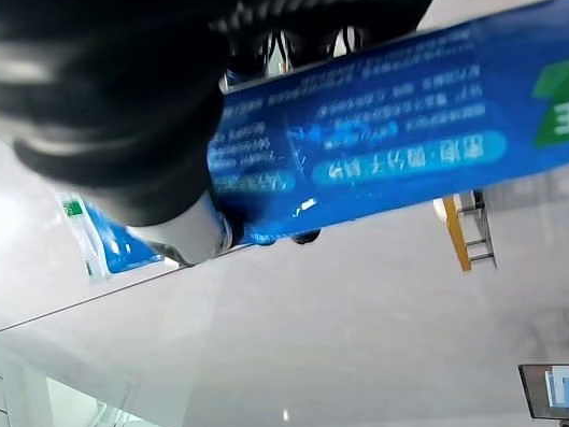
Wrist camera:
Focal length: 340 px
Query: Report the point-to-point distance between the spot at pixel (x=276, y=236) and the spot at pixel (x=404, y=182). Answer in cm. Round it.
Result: approximately 4 centimetres
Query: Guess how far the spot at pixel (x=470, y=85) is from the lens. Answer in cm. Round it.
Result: approximately 9 centimetres
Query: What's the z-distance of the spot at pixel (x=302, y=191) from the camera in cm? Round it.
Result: approximately 11 centimetres
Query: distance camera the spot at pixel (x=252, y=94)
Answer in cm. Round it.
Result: approximately 10 centimetres
